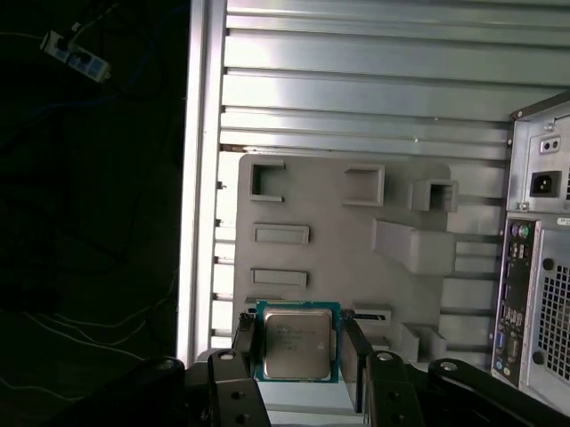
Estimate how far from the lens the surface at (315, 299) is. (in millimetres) 369 millimetres
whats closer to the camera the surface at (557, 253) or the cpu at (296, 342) the cpu at (296, 342)
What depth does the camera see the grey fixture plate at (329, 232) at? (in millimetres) 364 millimetres
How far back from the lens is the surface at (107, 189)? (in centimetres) 120.6 centimetres
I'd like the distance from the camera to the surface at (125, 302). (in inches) 48.6 inches
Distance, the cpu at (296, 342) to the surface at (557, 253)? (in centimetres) 25.7 centimetres
